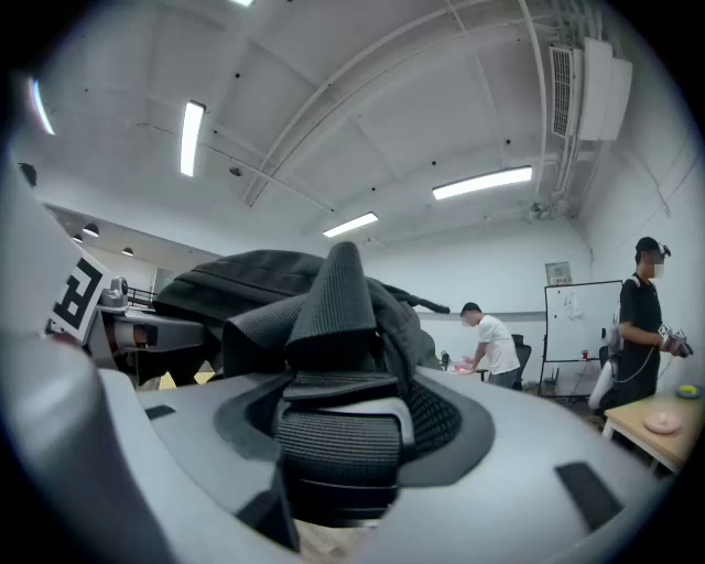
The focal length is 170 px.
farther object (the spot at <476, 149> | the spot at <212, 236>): the spot at <212, 236>
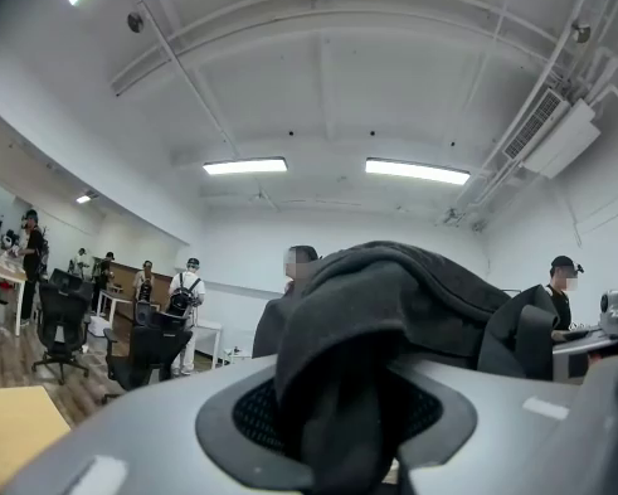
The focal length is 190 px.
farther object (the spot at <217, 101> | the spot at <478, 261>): the spot at <478, 261>
